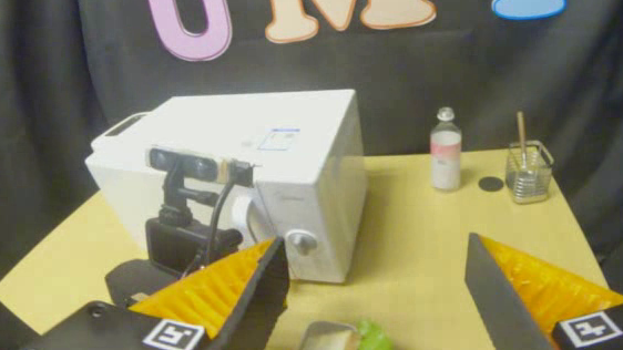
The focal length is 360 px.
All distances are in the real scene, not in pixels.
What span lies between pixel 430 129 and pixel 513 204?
0.908 ft

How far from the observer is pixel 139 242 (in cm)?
63.8

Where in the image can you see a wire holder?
[528,171]

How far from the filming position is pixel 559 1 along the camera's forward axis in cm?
49.1

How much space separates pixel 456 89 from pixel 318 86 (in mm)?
302

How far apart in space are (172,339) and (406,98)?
73.3 centimetres

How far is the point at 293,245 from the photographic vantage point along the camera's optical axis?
0.479 meters

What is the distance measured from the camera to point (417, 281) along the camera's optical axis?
52.6 centimetres

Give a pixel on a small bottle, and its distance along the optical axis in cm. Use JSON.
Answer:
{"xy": [447, 150], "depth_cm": 63.4}

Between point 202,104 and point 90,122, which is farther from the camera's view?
point 90,122

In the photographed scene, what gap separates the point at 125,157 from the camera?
52.0cm

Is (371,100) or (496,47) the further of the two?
(371,100)

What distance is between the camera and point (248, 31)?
728 millimetres

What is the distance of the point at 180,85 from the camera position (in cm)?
88.8

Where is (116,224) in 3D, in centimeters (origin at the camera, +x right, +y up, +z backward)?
(-47.0, -15.9, -76.7)

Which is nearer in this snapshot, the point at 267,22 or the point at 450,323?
the point at 450,323

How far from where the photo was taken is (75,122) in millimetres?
990

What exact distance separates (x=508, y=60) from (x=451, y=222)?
39.3 cm

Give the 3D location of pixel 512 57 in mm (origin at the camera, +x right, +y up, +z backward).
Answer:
(411, 262, -609)
